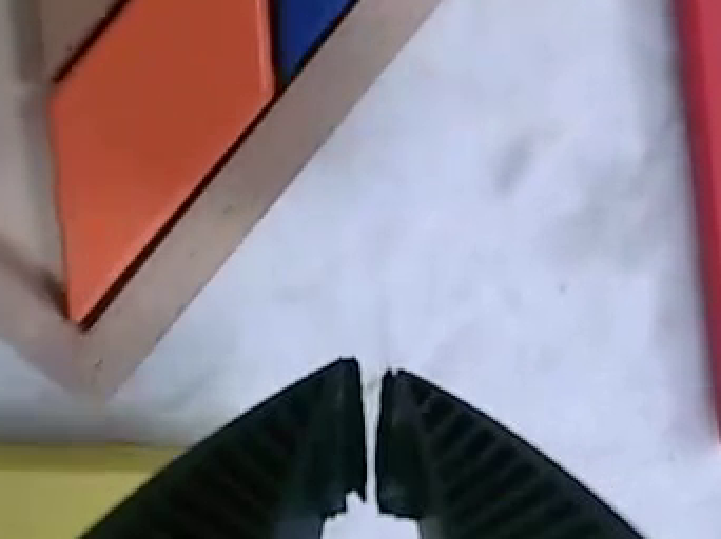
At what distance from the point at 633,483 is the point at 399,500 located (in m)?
0.071

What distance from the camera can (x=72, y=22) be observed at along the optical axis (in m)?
0.151

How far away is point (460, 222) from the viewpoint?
0.534 feet

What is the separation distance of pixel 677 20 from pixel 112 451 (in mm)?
122

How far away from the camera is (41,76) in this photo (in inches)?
6.22

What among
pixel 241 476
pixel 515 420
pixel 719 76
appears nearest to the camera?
pixel 241 476

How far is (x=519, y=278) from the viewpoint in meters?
0.165

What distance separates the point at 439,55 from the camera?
0.156 metres

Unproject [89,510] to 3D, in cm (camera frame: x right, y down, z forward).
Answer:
(-4.7, 4.2, 17.0)

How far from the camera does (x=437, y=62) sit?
0.513 feet

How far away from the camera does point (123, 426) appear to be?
0.565 feet

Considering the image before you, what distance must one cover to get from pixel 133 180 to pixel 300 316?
0.036 meters

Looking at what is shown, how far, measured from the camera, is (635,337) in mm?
167

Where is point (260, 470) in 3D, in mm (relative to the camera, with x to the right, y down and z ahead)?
(-11, 23, 110)

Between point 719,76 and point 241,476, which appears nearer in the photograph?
point 241,476

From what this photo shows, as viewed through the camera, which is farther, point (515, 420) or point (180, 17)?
point (515, 420)

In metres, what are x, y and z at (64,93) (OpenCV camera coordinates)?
(-0.047, -0.028, 0.154)

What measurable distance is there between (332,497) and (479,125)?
0.069 meters

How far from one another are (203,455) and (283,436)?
0.40 inches

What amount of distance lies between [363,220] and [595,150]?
4.1 cm

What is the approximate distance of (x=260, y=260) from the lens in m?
0.165

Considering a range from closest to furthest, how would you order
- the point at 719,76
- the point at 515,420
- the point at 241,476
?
1. the point at 241,476
2. the point at 719,76
3. the point at 515,420
